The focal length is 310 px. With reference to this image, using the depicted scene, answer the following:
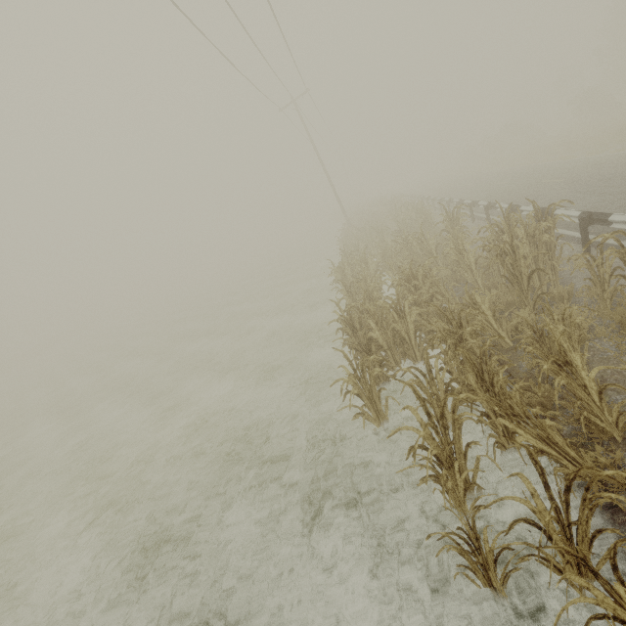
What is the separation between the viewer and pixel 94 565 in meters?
5.80

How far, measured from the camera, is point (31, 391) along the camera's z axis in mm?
25188

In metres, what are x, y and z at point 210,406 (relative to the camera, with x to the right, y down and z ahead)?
(-3.22, 2.94, 9.87)

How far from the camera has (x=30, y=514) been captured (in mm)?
8430

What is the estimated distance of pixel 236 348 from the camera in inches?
557

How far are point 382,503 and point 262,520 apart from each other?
204 centimetres

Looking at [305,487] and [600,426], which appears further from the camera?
[305,487]

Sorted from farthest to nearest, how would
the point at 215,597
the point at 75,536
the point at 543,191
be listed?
the point at 543,191
the point at 75,536
the point at 215,597

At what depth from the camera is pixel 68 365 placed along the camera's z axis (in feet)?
99.4

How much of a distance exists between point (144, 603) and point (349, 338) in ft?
18.3

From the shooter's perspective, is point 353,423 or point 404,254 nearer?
point 353,423

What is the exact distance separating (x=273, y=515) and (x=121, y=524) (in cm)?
378

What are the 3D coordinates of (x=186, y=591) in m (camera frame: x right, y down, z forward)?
(-1.85, 4.07, 4.58)

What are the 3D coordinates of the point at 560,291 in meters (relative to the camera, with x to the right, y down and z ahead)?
(4.83, -0.41, 6.10)

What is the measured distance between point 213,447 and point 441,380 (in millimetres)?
5758

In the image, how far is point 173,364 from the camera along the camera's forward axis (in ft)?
53.1

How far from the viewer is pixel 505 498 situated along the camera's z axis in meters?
2.58

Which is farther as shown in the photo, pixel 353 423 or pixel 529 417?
pixel 353 423

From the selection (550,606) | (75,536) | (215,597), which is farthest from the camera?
(75,536)
